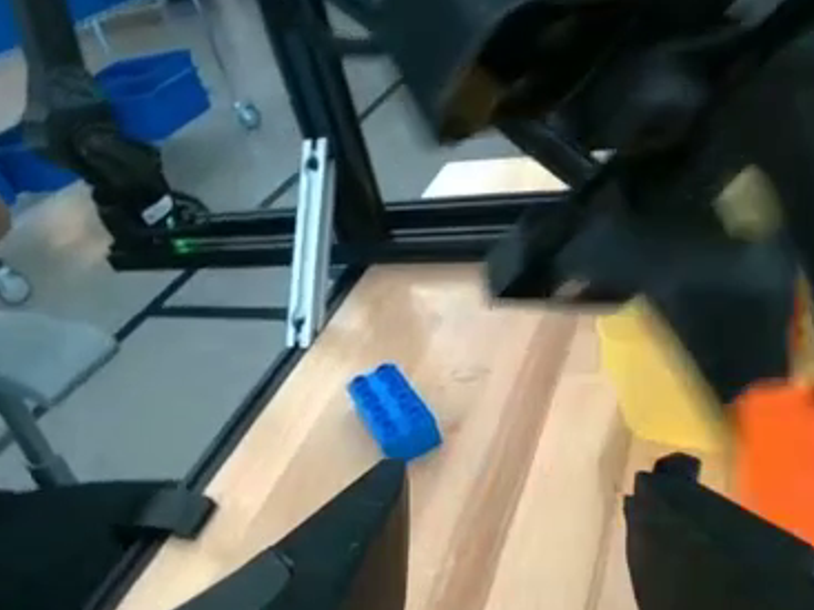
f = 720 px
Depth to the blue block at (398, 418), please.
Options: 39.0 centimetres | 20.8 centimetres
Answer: 39.0 centimetres
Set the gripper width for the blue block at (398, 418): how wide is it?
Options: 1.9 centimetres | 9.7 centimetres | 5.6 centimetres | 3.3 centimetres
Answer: 3.3 centimetres
